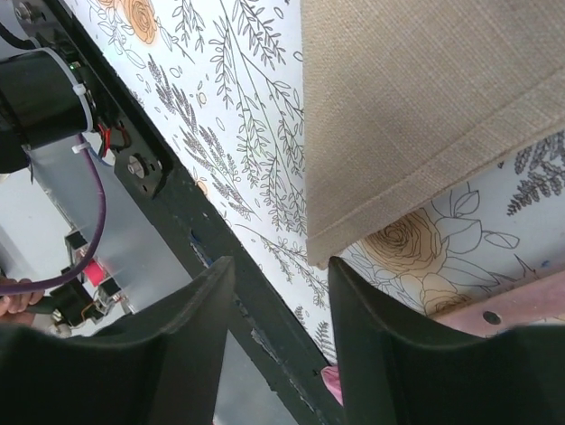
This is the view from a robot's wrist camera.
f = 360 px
1. Guess how far the spot at (318, 167) is from the lens.
A) 61 mm
B) 95 mm
C) 150 mm
C
2. Please tell me the depth of the spot at (511, 174) as seen from the camera.
A) 196 mm
B) 55 mm
C) 104 mm
C
3. depth of the spot at (163, 258)
A) 239 mm
B) 602 mm
C) 379 mm
D) 150 mm
C
4. Judging from the image, how far is the spot at (4, 165) from the spot at (511, 174)?
A) 289 mm
B) 146 mm
C) 575 mm
D) 73 mm
A
5. What distance separates the spot at (4, 165) from the camera?
A) 161 mm
B) 520 mm
C) 238 mm
D) 352 mm
C
6. what is distance between the spot at (163, 258) and the spot at (472, 211)
A) 327 mm
B) 550 mm
A
7. distance from camera to the spot at (472, 211)?
A) 58 mm
B) 118 mm
B
8. Distance of the spot at (180, 193) from the lens?
A) 273 mm
B) 482 mm
A
